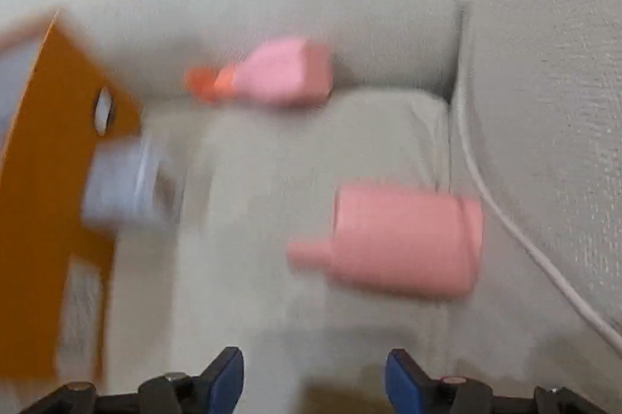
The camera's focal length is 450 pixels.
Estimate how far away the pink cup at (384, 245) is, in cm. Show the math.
True size ≈ 5.3 cm
Opposite edges: (378, 291), (393, 186)
Apparent size = √((393 − 378)² + (291 − 186)²) = 106 px
Depth = focal length × true size / apparent size = 450 × 5.3 / 106 = 22.5 cm
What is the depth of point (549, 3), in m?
0.159
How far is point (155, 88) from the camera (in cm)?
34.0
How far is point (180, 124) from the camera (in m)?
0.319
